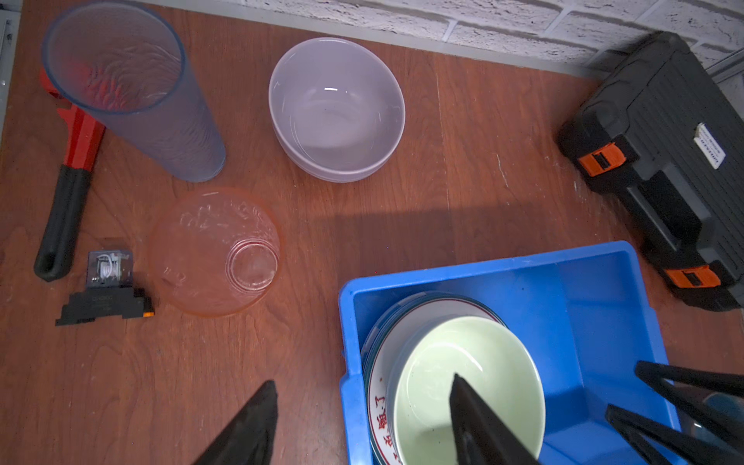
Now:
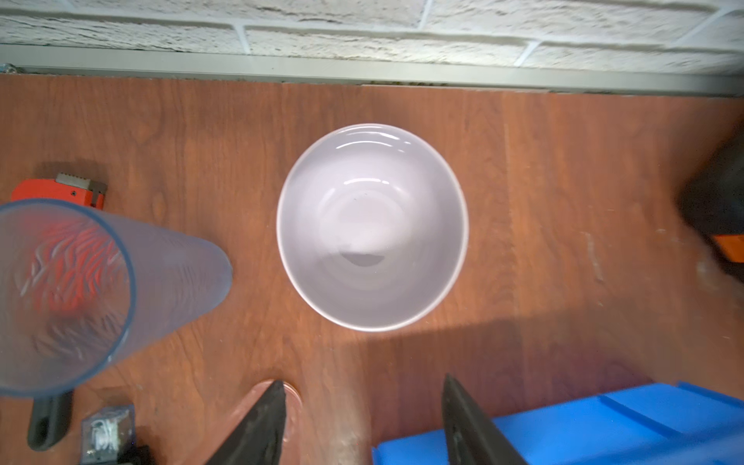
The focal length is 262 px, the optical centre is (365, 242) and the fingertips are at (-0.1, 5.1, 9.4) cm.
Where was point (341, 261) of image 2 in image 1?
[314, 152]
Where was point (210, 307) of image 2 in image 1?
[206, 177]
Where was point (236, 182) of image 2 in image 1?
[231, 89]
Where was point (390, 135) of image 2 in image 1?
[352, 49]
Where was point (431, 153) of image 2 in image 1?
[381, 65]
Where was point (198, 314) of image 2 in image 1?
[197, 176]
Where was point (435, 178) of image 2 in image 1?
[385, 86]
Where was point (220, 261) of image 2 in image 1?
[218, 139]
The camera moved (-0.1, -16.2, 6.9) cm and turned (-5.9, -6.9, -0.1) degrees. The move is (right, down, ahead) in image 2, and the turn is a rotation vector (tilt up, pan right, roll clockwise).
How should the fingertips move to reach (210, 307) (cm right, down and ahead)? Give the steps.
Same point in image 1: (206, 177)
Lens distortion: small
Without the rotation = (206, 177) rotated by (5.9, 6.9, 0.1) degrees = (243, 152)
Shift in y = 152 - 307 = -155 px
Pixels from centre = 152 - 242 = -90 px
Depth = (focal length · move down - pixels from centre · move ahead) / shift = (262 · (-16.2) - (-90) · 6.9) / (-155) = (-4244.4 - (-621)) / (-155) = -3623.4 / (-155) = 23.4 cm
Right of the camera ≈ -13.8 cm
Down from the camera ≈ 5.5 cm
From the fingertips = (right, down, depth) - fingertips = (-13.8, 5.5, 23.4) - (-0.1, 5.1, 9.4) = (-13.7, 0.4, 14.0) cm
If I closed now, would that point be between the fingertips? no
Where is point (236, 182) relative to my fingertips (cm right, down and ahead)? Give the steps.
Same point in image 1: (231, 89)
Lens distortion: small, but non-square pixels can throw off triangulation
Estimated depth ≈ 26.7 cm
Right of the camera ≈ -13.2 cm
Down from the camera ≈ -5.7 cm
From the fingertips = (right, down, depth) - fingertips = (-13.2, -5.7, 26.7) - (-0.1, 5.1, 9.4) = (-13.1, -10.8, 17.3) cm
If I closed now, would that point be between the fingertips? no
